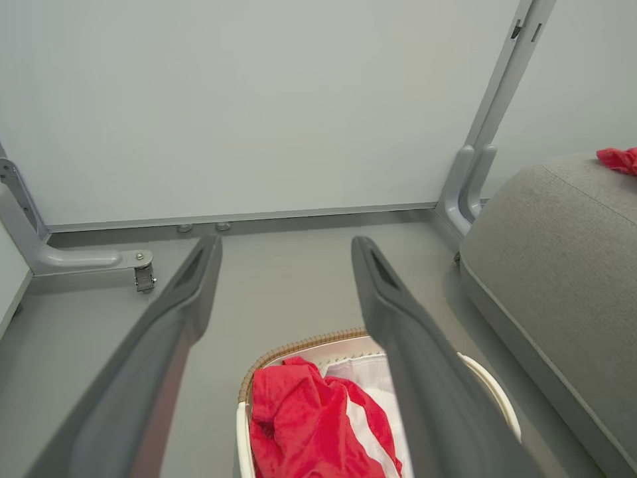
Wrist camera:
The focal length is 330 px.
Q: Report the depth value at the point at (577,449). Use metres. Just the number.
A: 0.52
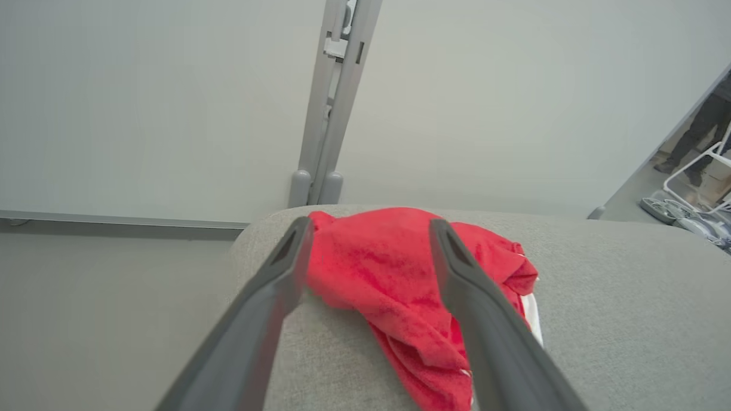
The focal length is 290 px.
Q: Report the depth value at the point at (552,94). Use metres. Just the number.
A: 0.65
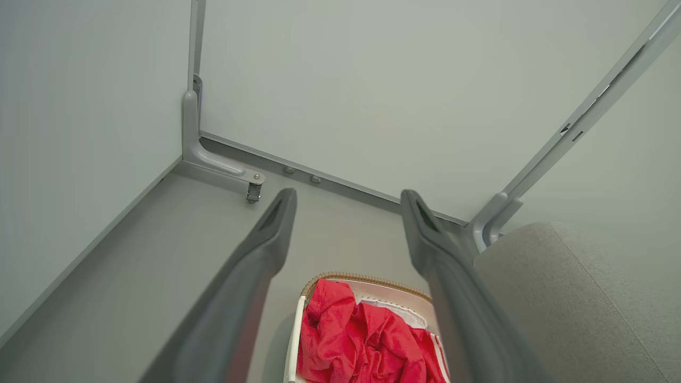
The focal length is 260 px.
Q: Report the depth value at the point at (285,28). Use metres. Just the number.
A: 0.58
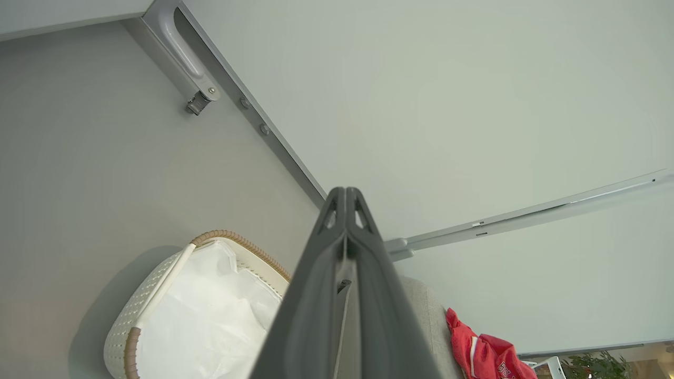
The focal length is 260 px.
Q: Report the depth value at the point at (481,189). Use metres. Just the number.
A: 0.75
